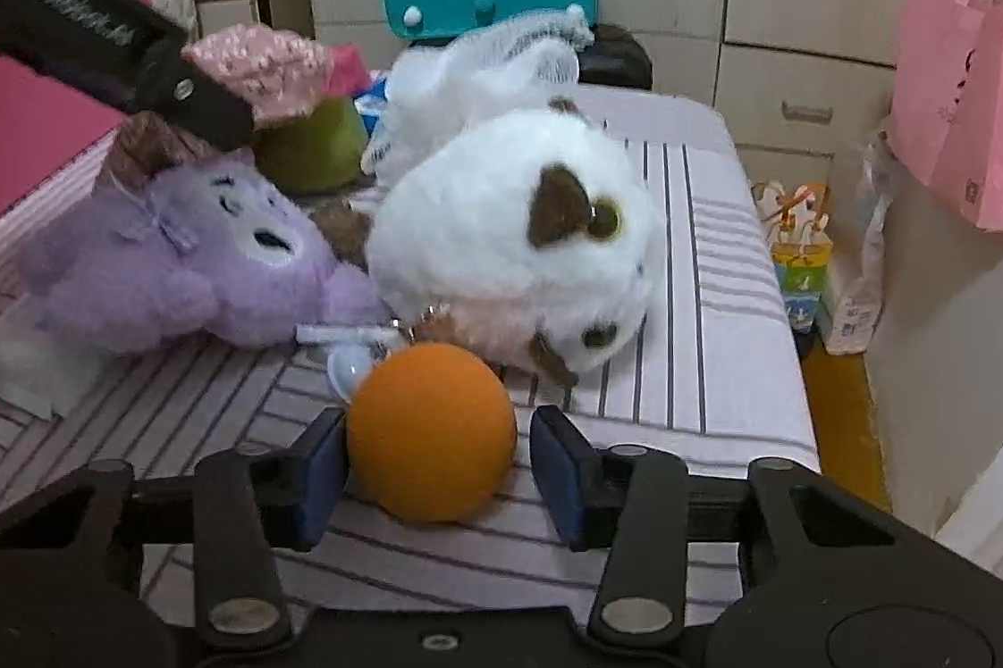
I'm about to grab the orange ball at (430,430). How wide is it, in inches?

The orange ball at (430,430) is roughly 1.6 inches across.

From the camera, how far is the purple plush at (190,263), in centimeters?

In camera coordinates, the purple plush at (190,263) has a depth of 18.3 centimeters.

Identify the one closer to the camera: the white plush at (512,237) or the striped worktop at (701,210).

Of the white plush at (512,237) and the striped worktop at (701,210), nearest the camera position is the white plush.

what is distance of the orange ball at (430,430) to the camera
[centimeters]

The range from the camera to the orange ball at (430,430) is 14.0 centimeters.

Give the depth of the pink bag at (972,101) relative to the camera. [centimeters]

Measured from the camera, the pink bag at (972,101) is 58.7 centimeters away.

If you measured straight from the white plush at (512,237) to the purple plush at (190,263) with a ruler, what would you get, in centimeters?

The white plush at (512,237) and the purple plush at (190,263) sit about 9.2 centimeters from each other.

